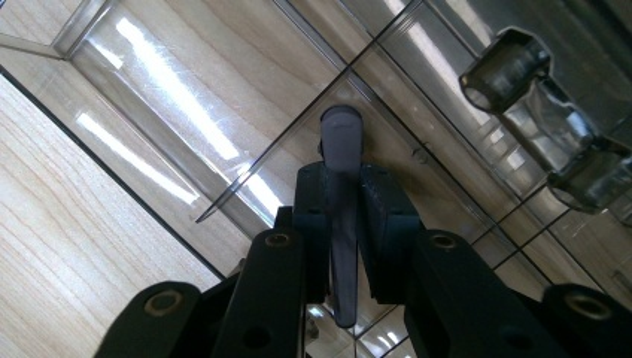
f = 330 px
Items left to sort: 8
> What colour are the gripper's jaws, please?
They are black.
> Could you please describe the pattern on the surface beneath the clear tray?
It has a streaky wood-grain pattern.
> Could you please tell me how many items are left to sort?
There are 8 items left to sort.
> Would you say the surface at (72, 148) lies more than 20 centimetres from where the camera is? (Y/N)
N
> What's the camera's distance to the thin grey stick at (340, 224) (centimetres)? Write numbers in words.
nine centimetres
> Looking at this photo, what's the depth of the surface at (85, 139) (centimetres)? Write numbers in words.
twelve centimetres
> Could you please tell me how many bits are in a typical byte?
A typical byte contains eight bits.
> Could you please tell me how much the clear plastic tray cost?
I'm sorry, but I can't tell the price of the tray from a photo.
